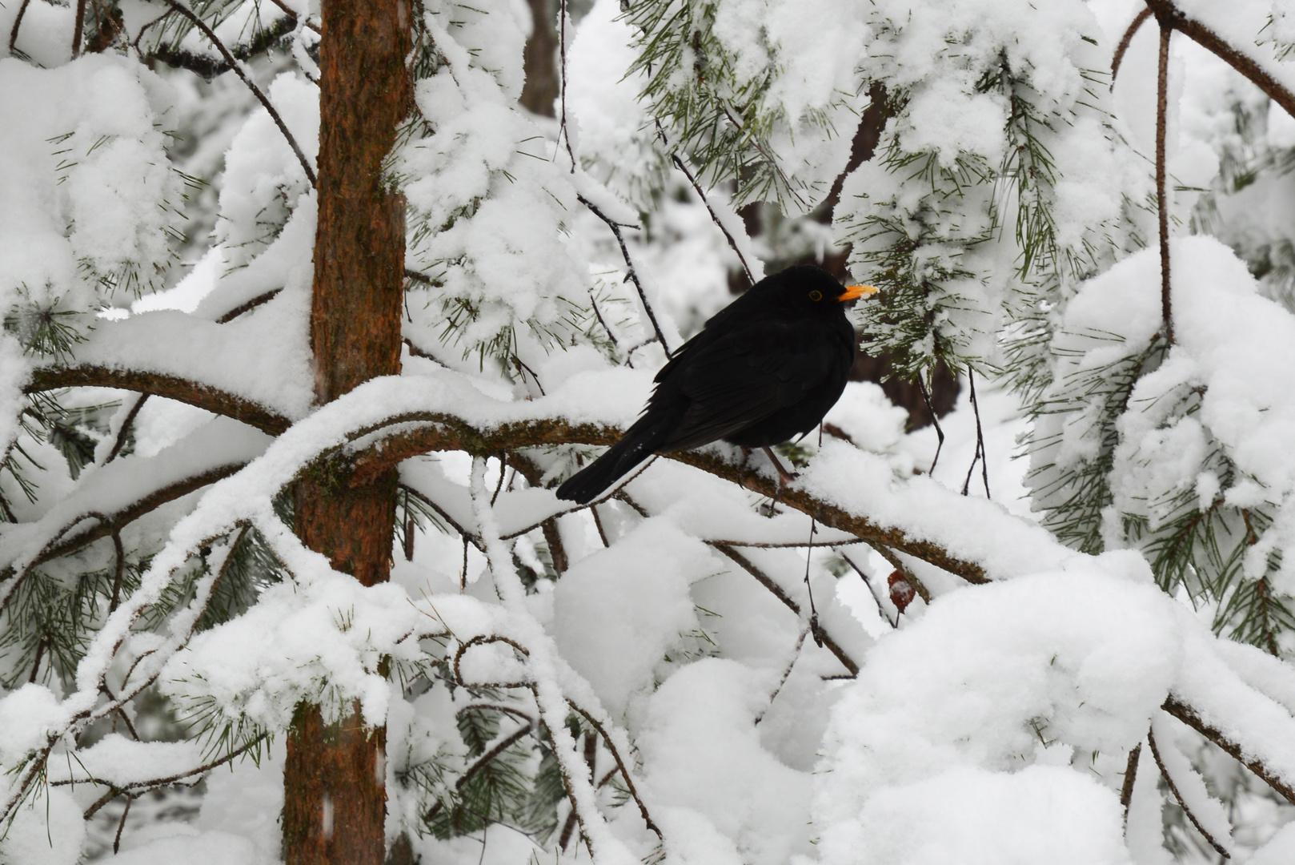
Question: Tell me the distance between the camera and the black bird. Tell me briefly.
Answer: Estimated at 103.8 cm.

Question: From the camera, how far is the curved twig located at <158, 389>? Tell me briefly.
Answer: That's 95.4 cm.

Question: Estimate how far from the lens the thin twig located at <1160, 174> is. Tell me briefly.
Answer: It's about 88.4 cm away.

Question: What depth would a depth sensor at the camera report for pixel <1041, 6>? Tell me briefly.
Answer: Looks like 88.6 cm.

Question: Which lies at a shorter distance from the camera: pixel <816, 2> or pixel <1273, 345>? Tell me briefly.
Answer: The nearer one is pixel <816, 2>.

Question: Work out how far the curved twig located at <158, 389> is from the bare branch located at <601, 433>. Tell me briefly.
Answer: Best guess: 27.7 cm.

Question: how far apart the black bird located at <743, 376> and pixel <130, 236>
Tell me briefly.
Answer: They're about 39.8 cm apart.

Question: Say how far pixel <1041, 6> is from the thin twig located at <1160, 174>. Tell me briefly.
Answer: The distance is about 11.8 cm.

